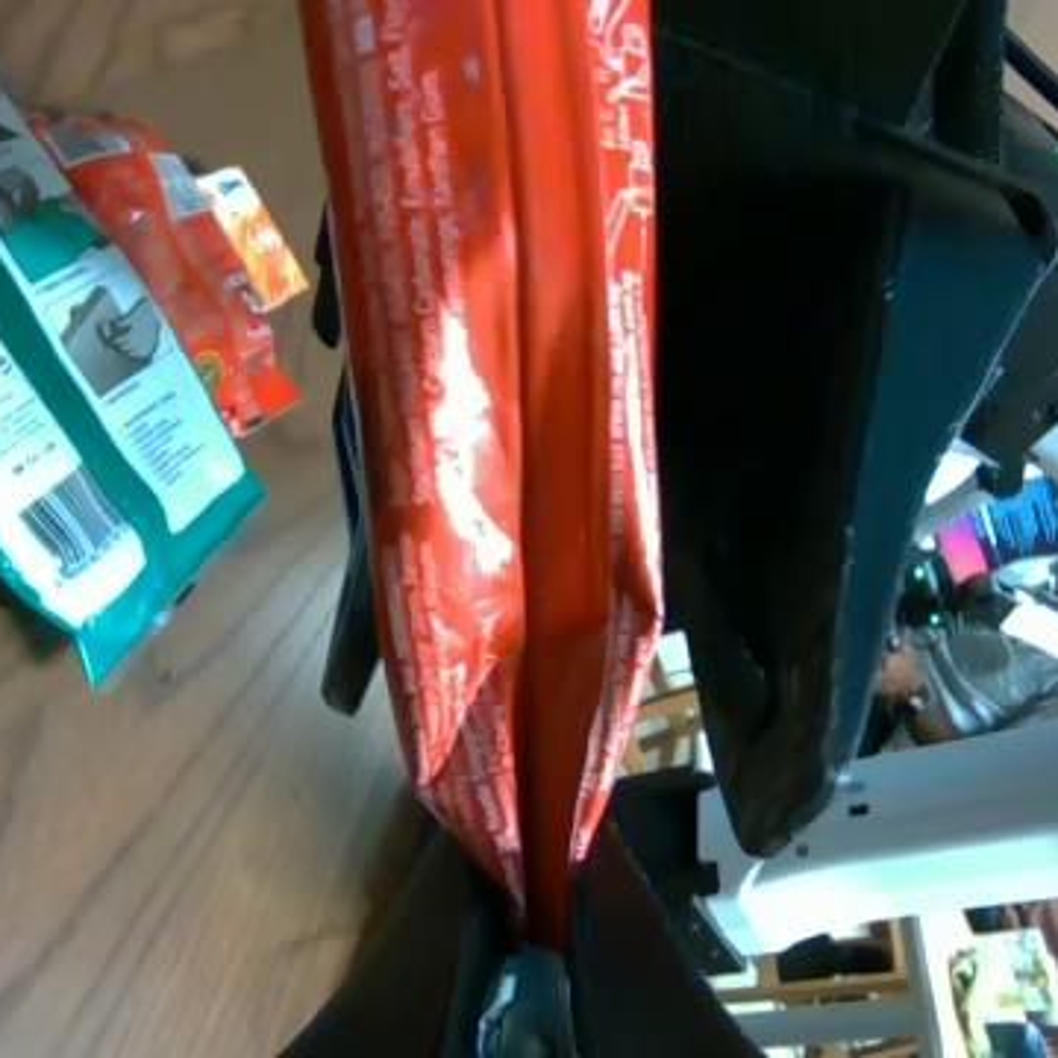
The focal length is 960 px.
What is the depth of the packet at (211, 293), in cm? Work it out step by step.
Actual size ≈ 16.0 cm
Edge pixels: (96, 119), (287, 408)
Apparent size = √((287 − 96)² + (408 − 119)²) = 346 px
Distance = focal length × actual size ÷ apparent size = 960 × 16.0 ÷ 346 = 44.4 cm
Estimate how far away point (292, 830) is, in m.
0.436
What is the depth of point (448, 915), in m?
0.072
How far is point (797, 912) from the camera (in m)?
0.371
